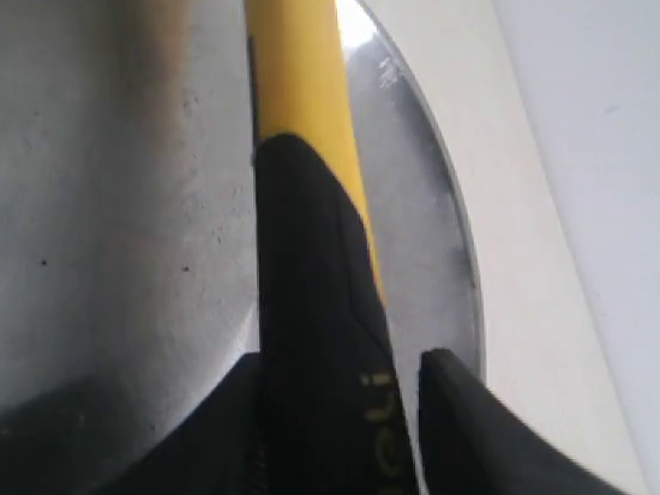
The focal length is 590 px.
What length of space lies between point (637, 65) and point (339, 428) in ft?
1.007

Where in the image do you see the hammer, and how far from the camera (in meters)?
(310, 205), 0.105 meters

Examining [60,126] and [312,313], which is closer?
[312,313]

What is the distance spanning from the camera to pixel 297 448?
0.303ft

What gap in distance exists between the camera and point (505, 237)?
33.7 cm

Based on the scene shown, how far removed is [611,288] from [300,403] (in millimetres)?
348

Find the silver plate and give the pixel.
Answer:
[429, 205]

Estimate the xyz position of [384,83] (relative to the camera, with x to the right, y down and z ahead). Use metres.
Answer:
(0.020, -0.061, 0.215)

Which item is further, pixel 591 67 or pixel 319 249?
pixel 591 67

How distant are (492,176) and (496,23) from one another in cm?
9.7

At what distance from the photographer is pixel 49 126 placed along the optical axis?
0.118 m

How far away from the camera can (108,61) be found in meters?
0.130

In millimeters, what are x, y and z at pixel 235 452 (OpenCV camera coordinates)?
(-13, 29, 85)

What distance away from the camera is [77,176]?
0.397 feet

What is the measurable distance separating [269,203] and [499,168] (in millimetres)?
265

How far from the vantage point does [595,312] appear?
1.314 ft

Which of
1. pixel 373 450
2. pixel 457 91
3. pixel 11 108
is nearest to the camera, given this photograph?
pixel 373 450

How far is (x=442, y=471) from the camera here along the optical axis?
10.2 centimetres

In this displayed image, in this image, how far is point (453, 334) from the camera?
8.58 inches
